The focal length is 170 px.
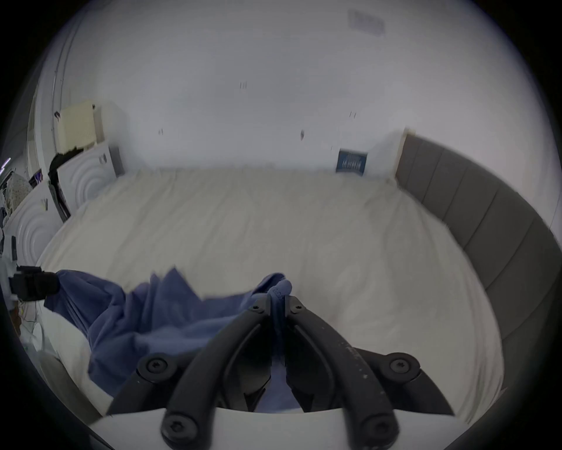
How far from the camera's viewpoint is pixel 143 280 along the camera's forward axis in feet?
0.927

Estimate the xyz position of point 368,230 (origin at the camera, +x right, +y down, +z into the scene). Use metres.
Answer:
(0.253, 0.014, 0.436)

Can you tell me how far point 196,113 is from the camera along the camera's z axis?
787 mm

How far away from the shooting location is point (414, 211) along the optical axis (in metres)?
0.507

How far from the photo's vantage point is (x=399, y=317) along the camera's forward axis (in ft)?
0.776

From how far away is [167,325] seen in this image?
0.681 feet

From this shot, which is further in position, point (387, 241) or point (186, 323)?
point (387, 241)

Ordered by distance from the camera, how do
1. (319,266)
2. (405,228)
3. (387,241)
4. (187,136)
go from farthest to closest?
1. (187,136)
2. (405,228)
3. (387,241)
4. (319,266)

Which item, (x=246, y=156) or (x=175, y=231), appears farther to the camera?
(x=246, y=156)

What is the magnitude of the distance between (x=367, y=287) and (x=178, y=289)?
380 mm

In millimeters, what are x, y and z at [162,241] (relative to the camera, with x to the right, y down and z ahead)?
(-325, 43, 381)

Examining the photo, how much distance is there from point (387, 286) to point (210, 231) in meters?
0.454

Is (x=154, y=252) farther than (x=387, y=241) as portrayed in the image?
No

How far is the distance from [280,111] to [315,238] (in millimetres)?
754

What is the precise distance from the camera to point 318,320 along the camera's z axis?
0.075m

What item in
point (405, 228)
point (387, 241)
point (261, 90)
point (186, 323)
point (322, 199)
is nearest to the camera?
point (186, 323)

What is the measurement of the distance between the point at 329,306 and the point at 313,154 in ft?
2.789

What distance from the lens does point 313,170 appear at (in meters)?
0.957

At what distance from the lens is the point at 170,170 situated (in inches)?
33.87

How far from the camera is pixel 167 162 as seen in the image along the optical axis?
3.259 feet

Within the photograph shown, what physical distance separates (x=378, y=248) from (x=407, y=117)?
35.80 inches

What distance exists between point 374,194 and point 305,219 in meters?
0.374

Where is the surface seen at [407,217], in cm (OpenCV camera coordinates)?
(45.2, -3.0, 48.4)
